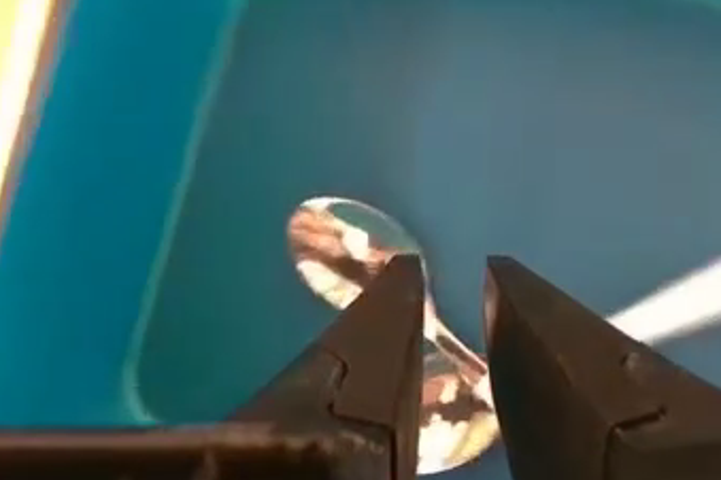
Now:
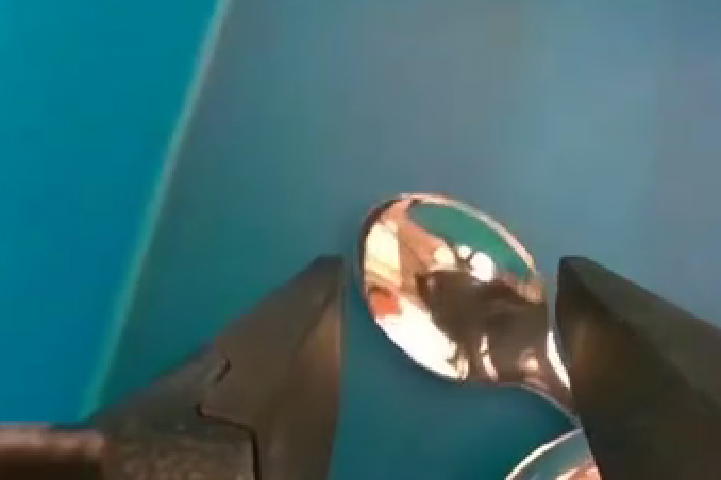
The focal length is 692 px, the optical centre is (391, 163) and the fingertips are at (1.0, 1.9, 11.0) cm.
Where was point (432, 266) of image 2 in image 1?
[350, 247]
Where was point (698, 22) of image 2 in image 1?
[541, 64]
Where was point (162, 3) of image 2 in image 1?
[173, 76]
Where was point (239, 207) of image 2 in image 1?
[227, 204]
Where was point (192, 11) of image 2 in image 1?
[196, 75]
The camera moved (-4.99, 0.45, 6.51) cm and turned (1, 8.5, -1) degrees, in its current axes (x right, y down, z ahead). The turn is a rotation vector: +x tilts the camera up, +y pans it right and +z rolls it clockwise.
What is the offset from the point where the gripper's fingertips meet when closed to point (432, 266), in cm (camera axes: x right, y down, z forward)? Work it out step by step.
Match in image 1: (350, 247)
Lens distortion: small
Corrected for the turn = (350, 247) rotated by (-1, -8.5, 1) degrees = (243, 259)
Shift in x = 243 − 432 = -189 px
Pixels from centre = 243 − 391 = -148 px
Depth = (focal length × move right − pixels from centre × move ahead) ÷ shift = (692 × (-4.99) − (-148) × 6.51) ÷ (-189) = (-3453.08 − (-963.48)) ÷ (-189) = -2489.6 ÷ (-189) = 13.2 cm
Right of the camera = (x − centre x) × depth ÷ focal length = (432 − 391) × 13.2 ÷ 692 = 0.8 cm
Down from the camera = (y − centre y) × depth ÷ focal length = (266 − 163) × 13.2 ÷ 692 = 2.0 cm
Offset = (right, down, depth) − fingertips = (0.8, 2.0, 13.2) − (1.0, 1.9, 11.0) = (-0.2, 0.1, 2.2) cm
Between the fingers? no
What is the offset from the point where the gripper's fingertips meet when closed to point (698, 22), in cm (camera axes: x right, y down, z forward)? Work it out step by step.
Match in image 1: (541, 64)
Lens distortion: small
Corrected for the turn = (541, 64) rotated by (-1, -8.5, 1) degrees = (437, 80)
Shift in x = 437 − 698 = -261 px
Pixels from centre = 437 − 391 = 46 px
Depth = (focal length × move right − pixels from centre × move ahead) ÷ shift = (692 × (-4.99) − 46 × 6.51) ÷ (-261) = (-3453.08 − 299.46) ÷ (-261) = -3752.54 ÷ (-261) = 14.4 cm
Right of the camera = (x − centre x) × depth ÷ focal length = (698 − 391) × 14.4 ÷ 692 = 6.4 cm
Down from the camera = (y − centre y) × depth ÷ focal length = (22 − 163) × 14.4 ÷ 692 = -2.9 cm
Offset = (right, down, depth) − fingertips = (6.4, -2.9, 14.4) − (1.0, 1.9, 11.0) = (5.4, -4.8, 3.4) cm
Between the fingers? no
